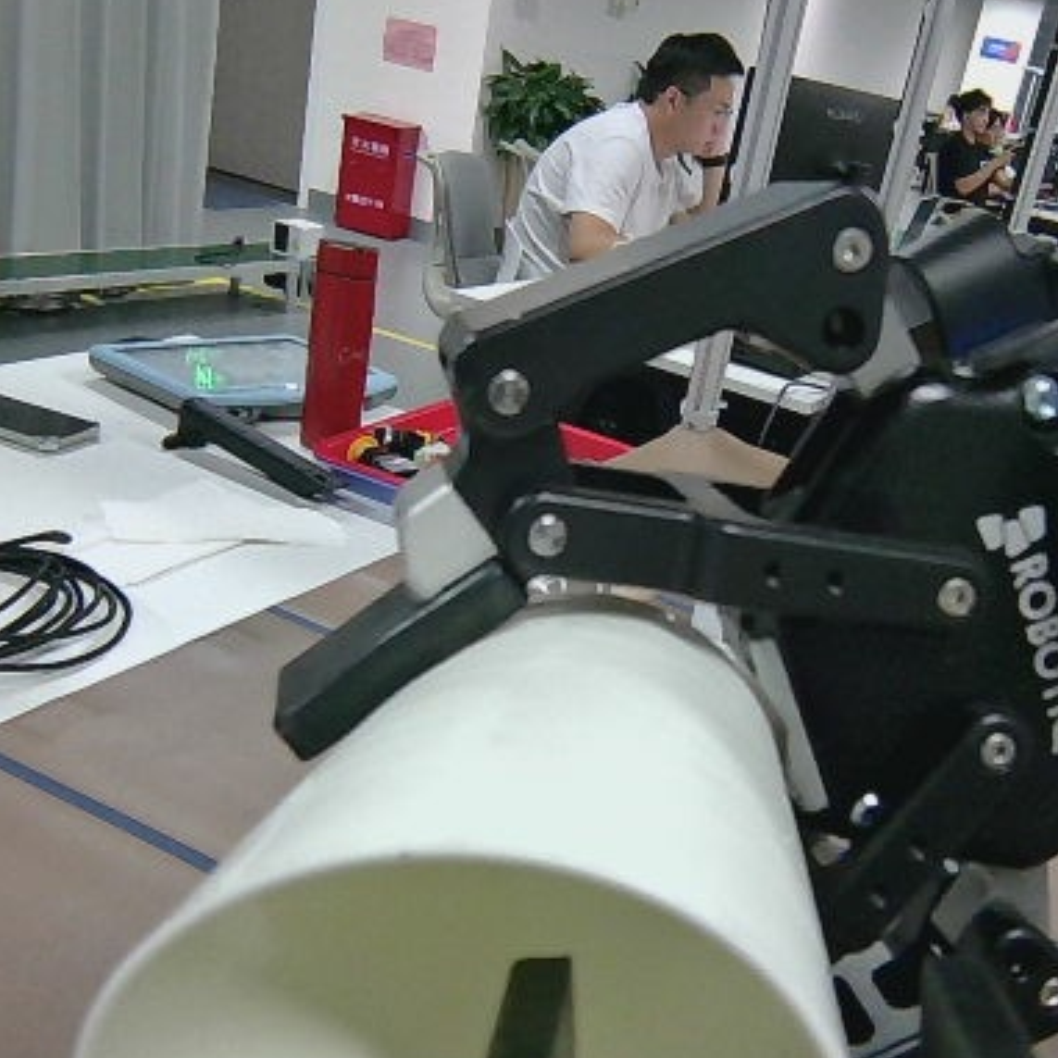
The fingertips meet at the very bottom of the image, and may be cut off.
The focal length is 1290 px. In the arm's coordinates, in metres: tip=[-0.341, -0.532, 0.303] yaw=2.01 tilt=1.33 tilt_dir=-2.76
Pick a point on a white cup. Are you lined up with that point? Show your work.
White cup: pixel (570, 790)
Spot straight below the gripper: (767, 1028)
Error right in the image ≈ -0.030 m
Error up in the image ≈ -0.016 m (as if seen from straight overhead; perspective puts the point's pixel above the landing spot)
Image right, in the arm's axes = (cos(yaw), sin(yaw)) = (cos(2.01), sin(2.01)) = (-0.425, 0.905)
Image up, in the arm's axes = (-sin(yaw), cos(yaw)) = (-0.905, -0.425)
Move = error right × image right + error up × image up = -0.030 × (-0.425, 0.905) + (-0.016) × (-0.905, -0.425) = (0.027, -0.020) m
New position = tip + move = (-0.341, -0.532) + (0.027, -0.020) = (-0.314, -0.552) m
Length of the move = √(0.027² + (-0.020)²) = 0.034 m
Lined up (within 0.02 m)? 0.034 ≥ 0.02, so no
